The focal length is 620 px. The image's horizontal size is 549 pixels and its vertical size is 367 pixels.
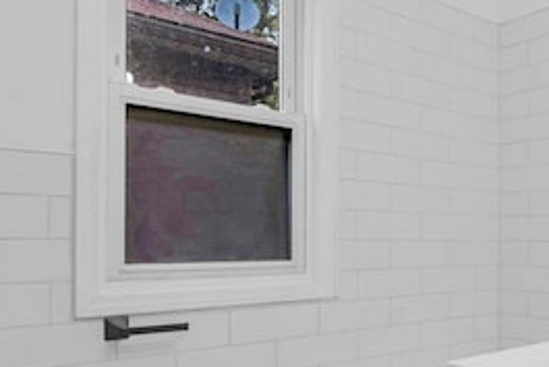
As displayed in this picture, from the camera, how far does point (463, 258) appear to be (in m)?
2.61

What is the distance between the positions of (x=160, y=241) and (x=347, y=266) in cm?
67

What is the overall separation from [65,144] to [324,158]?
2.77 feet

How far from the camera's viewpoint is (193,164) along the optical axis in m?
2.14

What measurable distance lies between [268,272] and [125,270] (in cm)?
49

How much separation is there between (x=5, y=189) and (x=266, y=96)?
92cm

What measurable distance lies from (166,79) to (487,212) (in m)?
1.50

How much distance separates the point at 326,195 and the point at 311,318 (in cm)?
44

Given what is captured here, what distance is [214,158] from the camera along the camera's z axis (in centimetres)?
217

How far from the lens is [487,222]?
2.71m

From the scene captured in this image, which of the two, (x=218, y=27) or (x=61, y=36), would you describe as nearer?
(x=61, y=36)

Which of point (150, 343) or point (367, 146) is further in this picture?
point (367, 146)

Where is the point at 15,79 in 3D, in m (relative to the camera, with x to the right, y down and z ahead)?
(-0.64, -0.25, 1.77)

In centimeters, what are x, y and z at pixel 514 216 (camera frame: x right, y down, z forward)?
(108, 15, 266)

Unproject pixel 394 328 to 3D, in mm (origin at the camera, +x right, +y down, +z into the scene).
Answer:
(476, 573, 2376)

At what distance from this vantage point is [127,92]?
6.50 ft

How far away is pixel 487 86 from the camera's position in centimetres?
277

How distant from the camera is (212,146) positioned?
2.17 meters

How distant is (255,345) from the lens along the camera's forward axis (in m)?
2.06

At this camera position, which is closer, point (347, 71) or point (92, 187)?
point (92, 187)

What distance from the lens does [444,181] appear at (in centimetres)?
257
